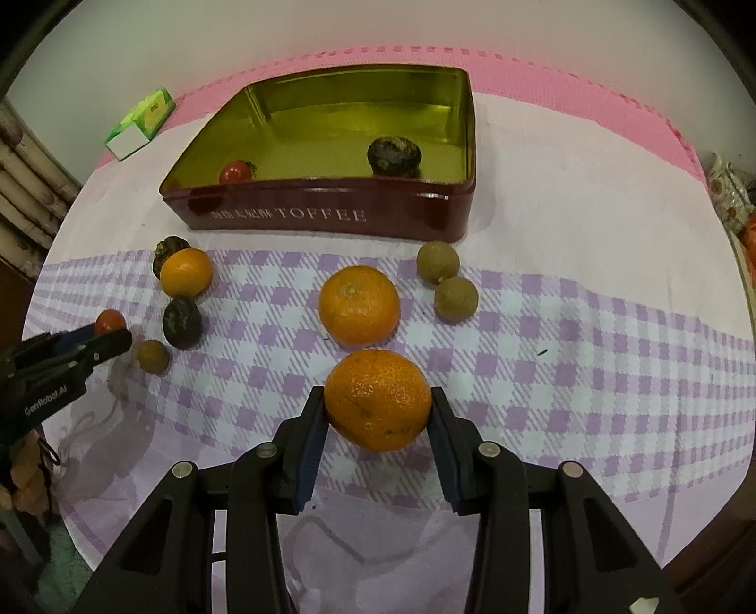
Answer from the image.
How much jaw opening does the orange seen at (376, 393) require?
about 1.6 inches
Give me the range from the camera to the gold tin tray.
about 9.5 inches
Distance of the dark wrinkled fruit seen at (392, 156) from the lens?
about 7.0 inches
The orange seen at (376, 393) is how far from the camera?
about 3.9 inches
